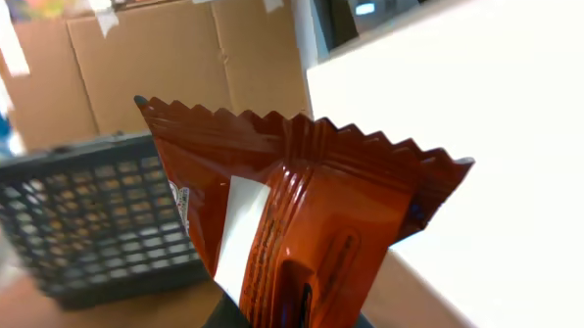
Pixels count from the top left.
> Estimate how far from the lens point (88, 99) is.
Roughly 0.833 m from the viewpoint.
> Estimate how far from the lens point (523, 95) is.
Roughly 0.252 m from the viewpoint.
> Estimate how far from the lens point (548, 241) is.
Roughly 0.250 m from the viewpoint.
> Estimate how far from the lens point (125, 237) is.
Roughly 0.511 m from the viewpoint.
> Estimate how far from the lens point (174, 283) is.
Roughly 0.557 m from the viewpoint.
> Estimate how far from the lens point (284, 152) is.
Roughly 0.073 m from the viewpoint.
